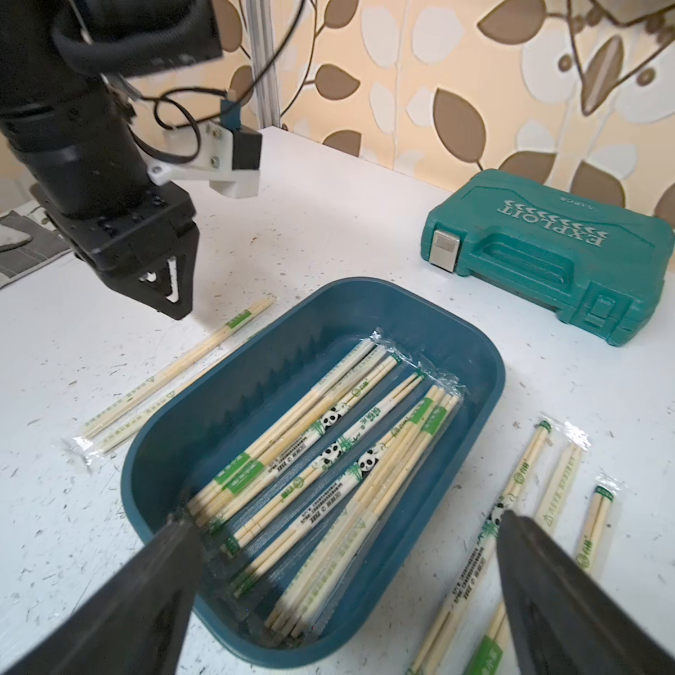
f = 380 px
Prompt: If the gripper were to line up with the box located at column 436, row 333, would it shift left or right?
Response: right

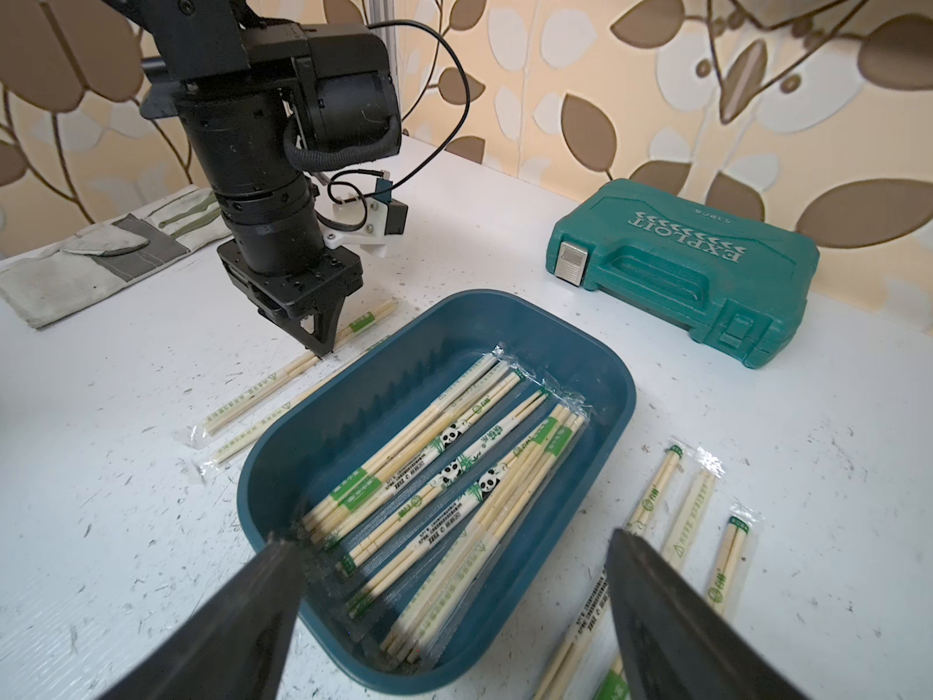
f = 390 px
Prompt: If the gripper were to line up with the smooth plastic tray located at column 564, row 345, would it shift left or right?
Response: right

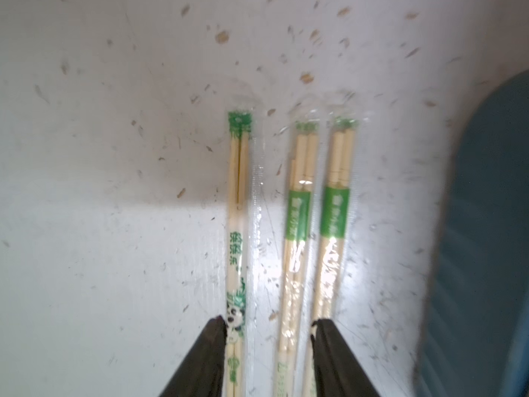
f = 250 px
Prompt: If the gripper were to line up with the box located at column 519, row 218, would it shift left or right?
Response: right

